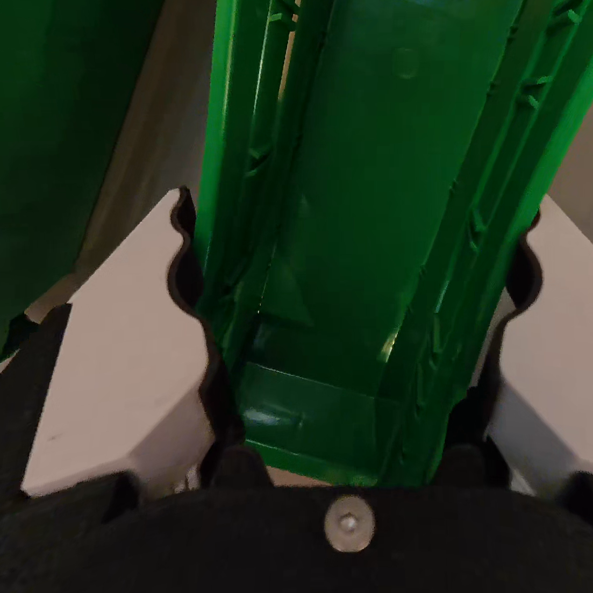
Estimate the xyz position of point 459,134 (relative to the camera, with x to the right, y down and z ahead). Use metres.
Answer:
(0.072, -0.071, 0.171)

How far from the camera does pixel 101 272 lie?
0.323ft

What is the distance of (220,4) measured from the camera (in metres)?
0.098

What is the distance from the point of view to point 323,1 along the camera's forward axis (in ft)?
0.486

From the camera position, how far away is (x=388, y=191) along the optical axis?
190 mm

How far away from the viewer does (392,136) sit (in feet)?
0.586

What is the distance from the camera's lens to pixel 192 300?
10.9 centimetres

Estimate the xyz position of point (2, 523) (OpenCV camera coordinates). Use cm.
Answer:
(-3.4, 2.6, 6.3)

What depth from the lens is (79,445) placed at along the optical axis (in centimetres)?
7.0

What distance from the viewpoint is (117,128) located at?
0.693 feet

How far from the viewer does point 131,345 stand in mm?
82
